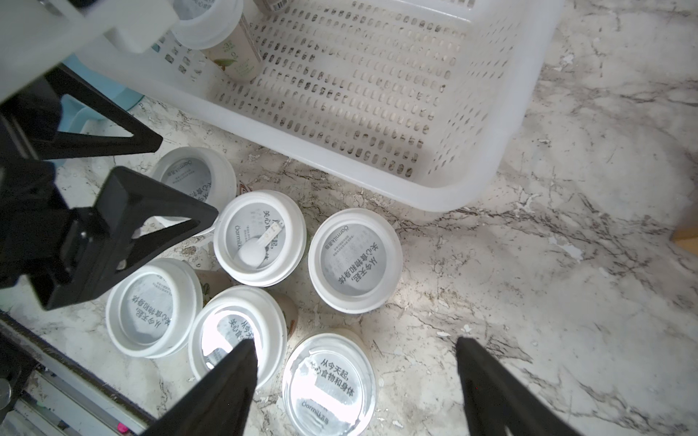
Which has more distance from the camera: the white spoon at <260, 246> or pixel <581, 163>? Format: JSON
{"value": "pixel <581, 163>"}
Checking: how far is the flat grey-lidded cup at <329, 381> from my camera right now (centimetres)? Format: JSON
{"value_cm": 17.9}
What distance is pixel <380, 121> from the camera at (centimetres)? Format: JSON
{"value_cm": 26.6}
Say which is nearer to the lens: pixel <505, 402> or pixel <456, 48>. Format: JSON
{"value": "pixel <505, 402>"}
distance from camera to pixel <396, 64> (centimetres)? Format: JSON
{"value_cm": 27.4}
